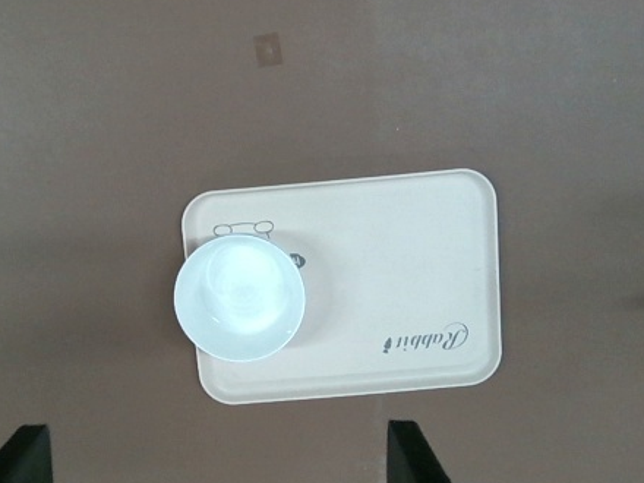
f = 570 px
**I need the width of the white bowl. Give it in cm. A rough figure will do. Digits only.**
12

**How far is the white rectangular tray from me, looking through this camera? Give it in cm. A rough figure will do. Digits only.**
56

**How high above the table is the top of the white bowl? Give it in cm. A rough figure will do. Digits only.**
5

